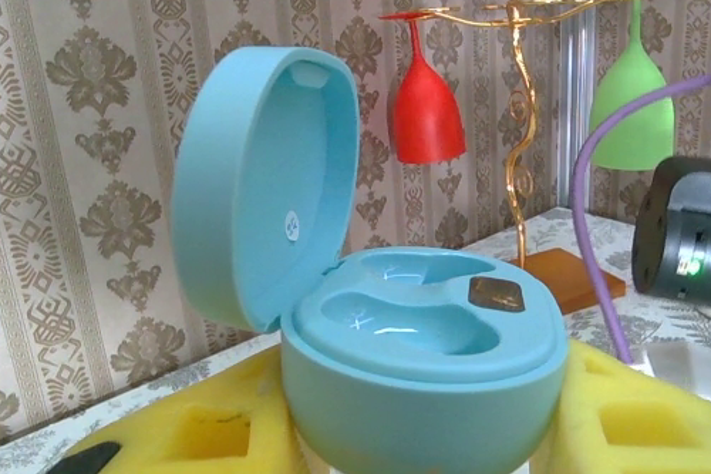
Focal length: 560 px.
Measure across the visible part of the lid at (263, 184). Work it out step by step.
True size ≈ 3.7 cm
Endpoints: (241, 328), (285, 49)
Size in pixels = sqrt((285 - 241)^2 + (328 - 49)^2) = 282 px
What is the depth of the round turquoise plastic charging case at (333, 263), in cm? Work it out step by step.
True size ≈ 5.8 cm
Endpoints: (193, 107), (517, 467)
Size in pixels = sqrt((517 - 193)^2 + (467 - 107)^2) = 484 px
Depth = focal length * true size / size in pixels = 560 * 5.8 / 484 = 6.7 cm
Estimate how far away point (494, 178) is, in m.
0.861
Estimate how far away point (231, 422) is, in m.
0.068
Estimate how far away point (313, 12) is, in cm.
60.5
